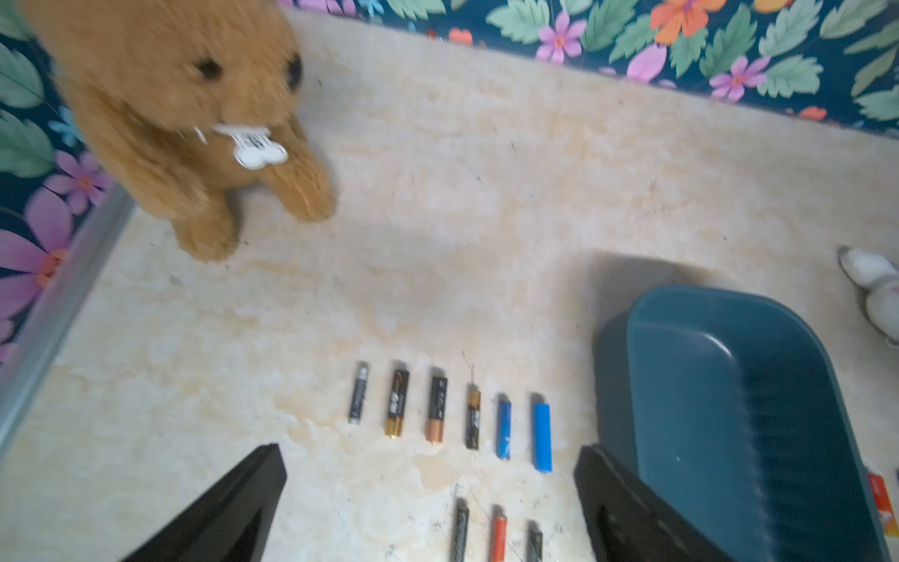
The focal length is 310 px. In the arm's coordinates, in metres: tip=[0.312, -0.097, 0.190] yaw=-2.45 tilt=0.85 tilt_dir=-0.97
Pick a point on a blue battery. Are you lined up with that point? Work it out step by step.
Blue battery: at (541, 408)
Going straight down, the gripper lands at: (418, 431)
Offset right in the image ≈ 0.102 m
Offset up in the image ≈ 0.015 m
Image right, in the arm's axes = (cos(yaw), sin(yaw)) = (cos(-2.45), sin(-2.45)) = (-0.770, -0.638)
Image up, in the arm's axes = (-sin(yaw), cos(yaw)) = (0.638, -0.770)
Move = offset right × image right + offset up × image up = 0.102 × (-0.770, -0.638) + 0.015 × (0.638, -0.770) = (-0.069, -0.077) m
Target = tip + move = (0.312, -0.097) + (-0.069, -0.077) = (0.243, -0.174) m
Length of the move = √((-0.069)² + (-0.077)²) = 0.103 m
Lined up (within 0.02 m)? 0.103 ≥ 0.02, so no
